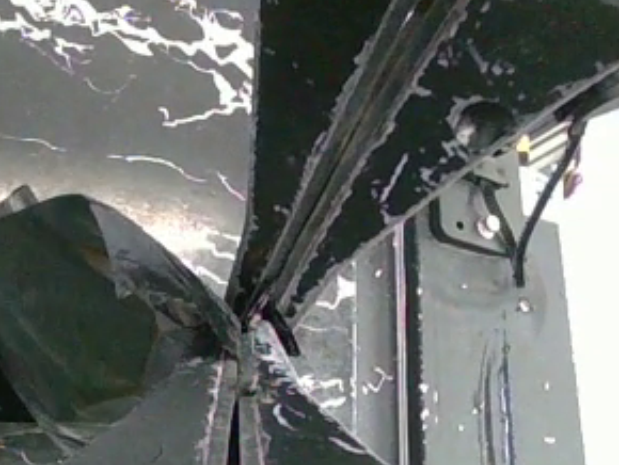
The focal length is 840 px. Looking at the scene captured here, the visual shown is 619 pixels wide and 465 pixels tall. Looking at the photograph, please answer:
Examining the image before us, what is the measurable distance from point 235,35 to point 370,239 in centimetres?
37.7

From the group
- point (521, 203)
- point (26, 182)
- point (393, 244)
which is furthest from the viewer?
point (521, 203)

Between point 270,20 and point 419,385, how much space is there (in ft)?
1.26

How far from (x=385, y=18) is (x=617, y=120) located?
1.990 feet

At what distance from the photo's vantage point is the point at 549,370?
1.702 feet

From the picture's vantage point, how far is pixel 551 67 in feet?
0.32

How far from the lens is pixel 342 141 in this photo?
12.3cm

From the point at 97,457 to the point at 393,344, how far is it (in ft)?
1.35

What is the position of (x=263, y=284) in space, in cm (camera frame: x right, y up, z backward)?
(-0.8, -0.9, -14.8)

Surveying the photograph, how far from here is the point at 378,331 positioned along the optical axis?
48.4 centimetres

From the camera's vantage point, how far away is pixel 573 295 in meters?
0.56

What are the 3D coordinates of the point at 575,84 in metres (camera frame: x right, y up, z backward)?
(0.031, 0.017, -0.099)

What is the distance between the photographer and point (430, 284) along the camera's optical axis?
1.630ft

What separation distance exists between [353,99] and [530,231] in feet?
1.47

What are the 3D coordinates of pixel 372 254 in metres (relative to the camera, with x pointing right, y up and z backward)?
(0.037, -0.013, -0.504)

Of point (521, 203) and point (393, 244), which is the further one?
point (521, 203)

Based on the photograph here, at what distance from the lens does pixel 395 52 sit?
10.9 cm

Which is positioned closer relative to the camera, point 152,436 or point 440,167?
point 152,436

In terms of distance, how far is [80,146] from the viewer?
0.41 meters

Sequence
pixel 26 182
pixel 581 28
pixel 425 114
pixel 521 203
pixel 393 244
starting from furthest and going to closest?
pixel 521 203 → pixel 393 244 → pixel 26 182 → pixel 425 114 → pixel 581 28

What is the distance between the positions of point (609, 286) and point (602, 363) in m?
0.06

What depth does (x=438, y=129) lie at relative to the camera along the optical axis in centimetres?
11.3
